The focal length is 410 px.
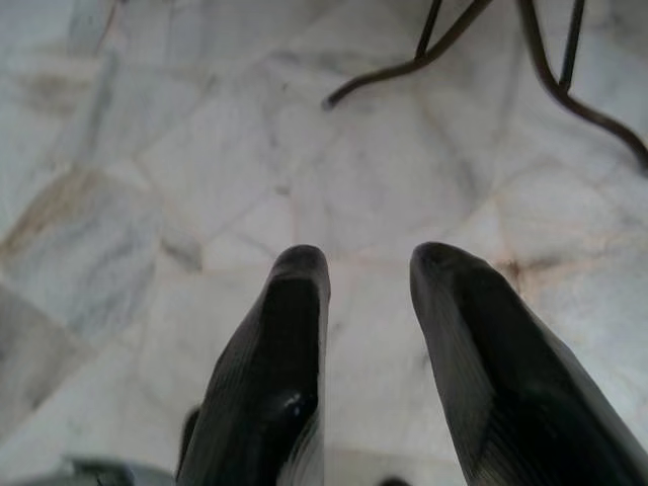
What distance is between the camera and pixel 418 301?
9.5 centimetres

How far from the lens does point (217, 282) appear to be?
80.3cm

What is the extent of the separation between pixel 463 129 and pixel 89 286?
85.1 cm

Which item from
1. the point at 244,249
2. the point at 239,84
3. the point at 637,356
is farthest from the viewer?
the point at 239,84

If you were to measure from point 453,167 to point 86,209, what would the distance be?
81.3cm

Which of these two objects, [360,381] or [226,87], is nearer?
[360,381]

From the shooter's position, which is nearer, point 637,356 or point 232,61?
point 637,356

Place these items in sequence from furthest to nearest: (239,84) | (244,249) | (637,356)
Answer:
1. (239,84)
2. (244,249)
3. (637,356)

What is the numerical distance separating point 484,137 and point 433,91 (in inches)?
6.06

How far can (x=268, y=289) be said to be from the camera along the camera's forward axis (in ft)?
0.25

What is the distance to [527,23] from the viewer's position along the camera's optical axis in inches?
22.56

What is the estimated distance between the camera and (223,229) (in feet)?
2.77

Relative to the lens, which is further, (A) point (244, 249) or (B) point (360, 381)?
(A) point (244, 249)

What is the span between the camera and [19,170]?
1004 millimetres

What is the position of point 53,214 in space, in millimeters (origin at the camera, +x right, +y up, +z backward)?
(-624, 59, -937)

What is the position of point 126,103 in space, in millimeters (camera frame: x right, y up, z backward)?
(-498, 343, -1024)

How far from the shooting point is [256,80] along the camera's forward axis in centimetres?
97.6

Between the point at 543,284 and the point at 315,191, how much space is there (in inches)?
17.95

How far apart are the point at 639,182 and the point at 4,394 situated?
4.221 feet

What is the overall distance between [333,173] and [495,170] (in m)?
0.32

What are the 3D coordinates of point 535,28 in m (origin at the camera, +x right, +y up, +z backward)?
(0.305, 0.303, -0.580)

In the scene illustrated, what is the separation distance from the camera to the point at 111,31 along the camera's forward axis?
3.760 ft

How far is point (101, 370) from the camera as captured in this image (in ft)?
2.56
